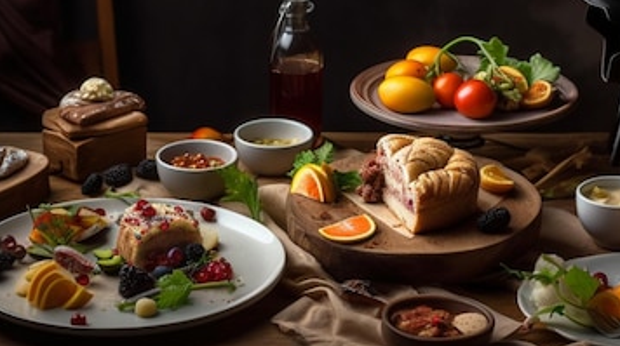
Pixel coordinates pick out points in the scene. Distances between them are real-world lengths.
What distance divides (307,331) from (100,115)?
851mm

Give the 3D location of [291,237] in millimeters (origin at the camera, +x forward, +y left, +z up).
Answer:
(2229, 36, -127)

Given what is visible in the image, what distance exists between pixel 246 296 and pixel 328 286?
17 cm

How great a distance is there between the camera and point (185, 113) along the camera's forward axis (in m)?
3.74

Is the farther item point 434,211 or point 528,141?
point 528,141

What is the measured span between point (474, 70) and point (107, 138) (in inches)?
36.8

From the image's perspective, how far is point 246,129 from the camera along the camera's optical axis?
2607 millimetres

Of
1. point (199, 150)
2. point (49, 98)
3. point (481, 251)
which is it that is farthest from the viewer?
point (49, 98)

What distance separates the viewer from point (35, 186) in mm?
2393

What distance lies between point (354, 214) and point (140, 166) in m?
0.58

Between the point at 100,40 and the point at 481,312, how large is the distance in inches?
78.2

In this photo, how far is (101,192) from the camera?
246cm

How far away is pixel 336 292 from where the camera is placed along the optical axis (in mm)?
2019

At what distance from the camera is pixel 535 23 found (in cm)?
356

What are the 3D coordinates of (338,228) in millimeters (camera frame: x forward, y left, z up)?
(2130, -55, -105)

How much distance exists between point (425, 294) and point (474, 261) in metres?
0.20

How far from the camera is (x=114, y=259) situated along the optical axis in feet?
6.85

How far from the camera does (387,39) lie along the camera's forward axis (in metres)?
3.61

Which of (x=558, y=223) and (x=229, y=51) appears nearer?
(x=558, y=223)

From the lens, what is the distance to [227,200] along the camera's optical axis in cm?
235

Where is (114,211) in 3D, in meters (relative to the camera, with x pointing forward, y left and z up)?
(2.35, 0.40, -0.08)

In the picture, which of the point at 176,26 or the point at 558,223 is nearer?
the point at 558,223

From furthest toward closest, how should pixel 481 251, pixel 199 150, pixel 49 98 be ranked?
pixel 49 98
pixel 199 150
pixel 481 251
